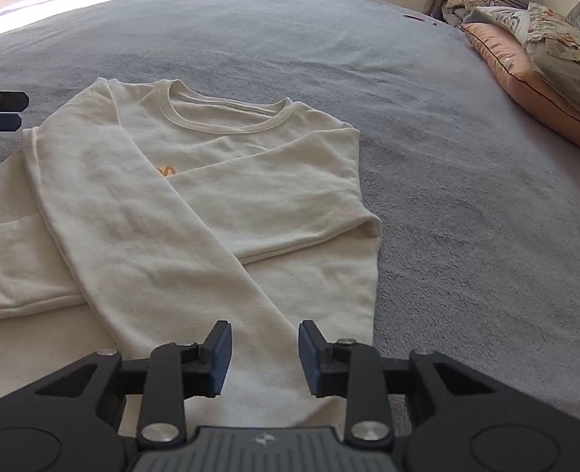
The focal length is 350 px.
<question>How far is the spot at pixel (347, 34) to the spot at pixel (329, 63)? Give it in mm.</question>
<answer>About 233mm.</answer>
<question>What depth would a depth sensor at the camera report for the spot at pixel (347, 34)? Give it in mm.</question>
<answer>About 680mm.</answer>
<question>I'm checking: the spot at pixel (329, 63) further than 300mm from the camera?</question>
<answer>Yes.</answer>
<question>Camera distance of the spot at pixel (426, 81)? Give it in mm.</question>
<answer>About 557mm.</answer>
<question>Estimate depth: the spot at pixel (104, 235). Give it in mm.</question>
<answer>About 221mm.</answer>
